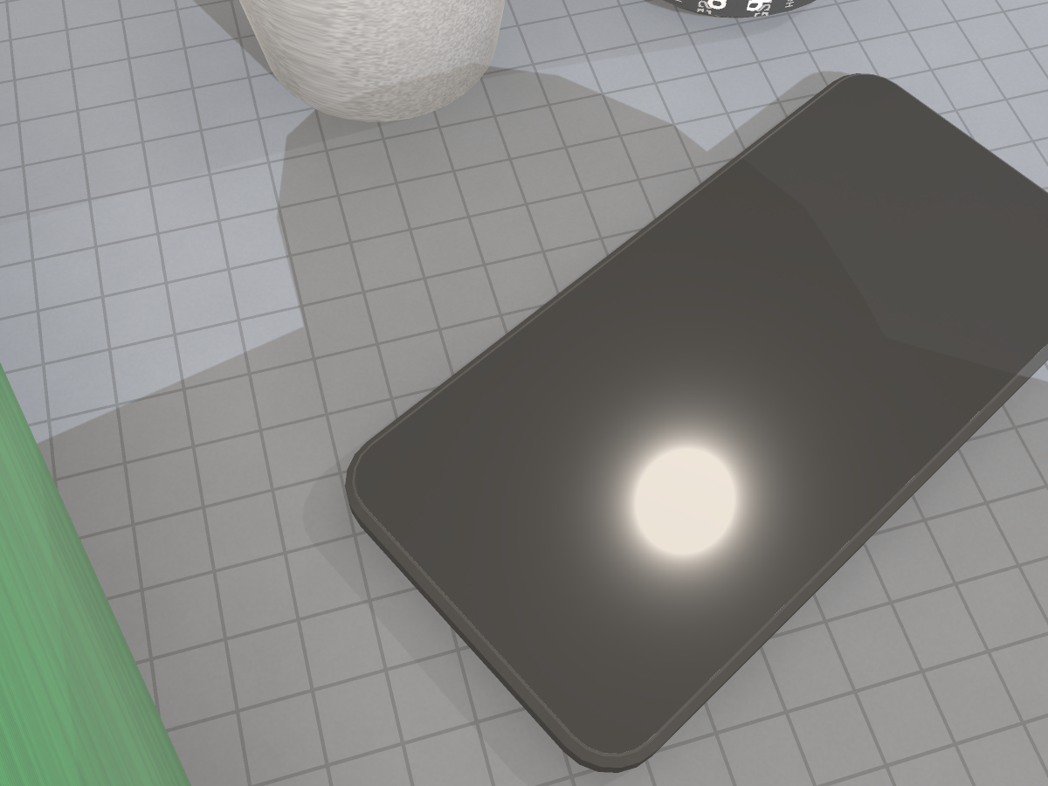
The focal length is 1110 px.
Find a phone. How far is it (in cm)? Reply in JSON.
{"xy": [715, 415], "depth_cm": 21.3}
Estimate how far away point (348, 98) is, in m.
0.249
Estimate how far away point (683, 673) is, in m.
0.190
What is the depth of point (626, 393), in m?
0.215
